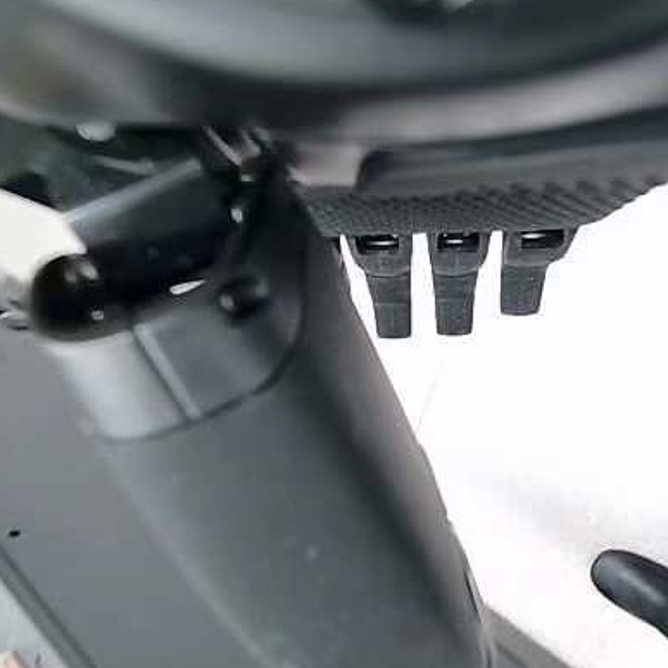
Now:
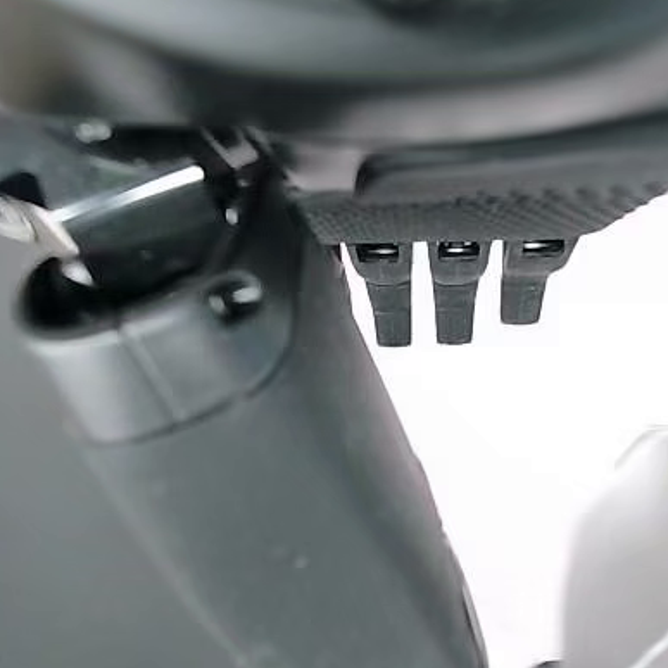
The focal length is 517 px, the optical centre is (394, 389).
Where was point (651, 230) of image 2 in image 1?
hidden
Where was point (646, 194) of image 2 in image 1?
on the gripper
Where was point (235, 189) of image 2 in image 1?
on the gripper
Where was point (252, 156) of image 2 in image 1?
on the gripper
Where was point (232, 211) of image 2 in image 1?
on the gripper
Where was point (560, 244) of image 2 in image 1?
on the gripper
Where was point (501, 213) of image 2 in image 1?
on the gripper
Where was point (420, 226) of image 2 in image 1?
on the gripper
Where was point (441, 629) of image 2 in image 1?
on the gripper
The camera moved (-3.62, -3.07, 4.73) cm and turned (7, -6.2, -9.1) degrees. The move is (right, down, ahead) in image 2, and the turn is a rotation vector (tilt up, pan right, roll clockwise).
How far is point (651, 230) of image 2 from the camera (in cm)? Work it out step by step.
Match in image 1: hidden, so can't triangulate
Estimated depth ≈ 51.5 cm
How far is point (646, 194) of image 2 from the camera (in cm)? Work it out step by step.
Match in image 1: it moves with the camera, so can't triangulate
Estimated depth ≈ 6.6 cm
